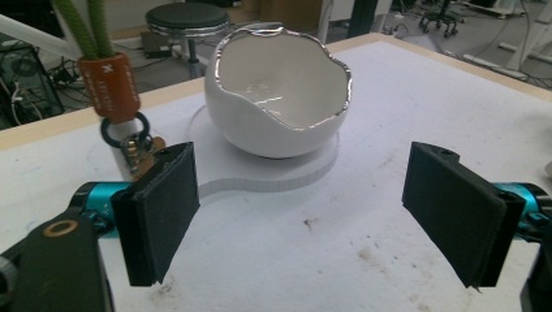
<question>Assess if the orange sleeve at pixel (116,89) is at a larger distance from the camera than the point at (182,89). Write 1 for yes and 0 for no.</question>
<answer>0</answer>
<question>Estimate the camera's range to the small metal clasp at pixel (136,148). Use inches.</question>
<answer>6.9in.</answer>
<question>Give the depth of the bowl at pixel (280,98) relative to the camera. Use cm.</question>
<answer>It's 32.2cm away.</answer>
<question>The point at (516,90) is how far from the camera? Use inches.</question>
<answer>Close to 19.4in.</answer>
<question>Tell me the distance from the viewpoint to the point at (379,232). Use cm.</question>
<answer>That's 23.8cm.</answer>
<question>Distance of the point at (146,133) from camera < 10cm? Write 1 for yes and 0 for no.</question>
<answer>0</answer>
